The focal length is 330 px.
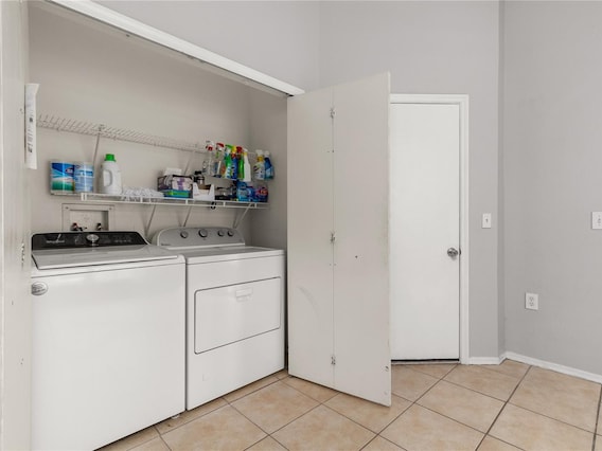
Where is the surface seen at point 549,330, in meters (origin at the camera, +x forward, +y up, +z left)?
(2.47, -0.82, -1.94)

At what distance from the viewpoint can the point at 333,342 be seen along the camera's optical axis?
2.19 metres

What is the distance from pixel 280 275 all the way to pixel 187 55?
1557mm

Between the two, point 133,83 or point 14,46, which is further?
point 133,83

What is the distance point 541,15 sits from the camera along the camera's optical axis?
8.07 feet

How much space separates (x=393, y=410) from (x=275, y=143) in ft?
7.23

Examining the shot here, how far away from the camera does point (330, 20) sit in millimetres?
2739

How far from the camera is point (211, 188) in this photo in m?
2.53

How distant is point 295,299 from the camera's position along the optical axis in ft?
7.89

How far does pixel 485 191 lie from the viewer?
8.43 feet

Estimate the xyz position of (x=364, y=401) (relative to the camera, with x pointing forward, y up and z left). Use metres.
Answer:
(2.05, -1.12, -0.40)

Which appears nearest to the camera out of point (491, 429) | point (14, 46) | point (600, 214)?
point (14, 46)

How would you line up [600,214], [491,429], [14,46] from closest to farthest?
1. [14,46]
2. [491,429]
3. [600,214]

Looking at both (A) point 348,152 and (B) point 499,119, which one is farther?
(B) point 499,119

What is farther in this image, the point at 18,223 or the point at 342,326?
the point at 342,326

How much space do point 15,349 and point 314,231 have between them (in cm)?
173

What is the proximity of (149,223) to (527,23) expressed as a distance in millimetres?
3339

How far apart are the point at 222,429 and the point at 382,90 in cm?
217

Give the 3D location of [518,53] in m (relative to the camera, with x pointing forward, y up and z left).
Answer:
(2.57, 1.40, -1.77)

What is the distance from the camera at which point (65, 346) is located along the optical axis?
1.51 m

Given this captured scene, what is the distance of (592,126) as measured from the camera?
2.26m

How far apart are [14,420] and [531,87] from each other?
11.1 ft

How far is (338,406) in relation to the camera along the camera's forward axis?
6.63ft
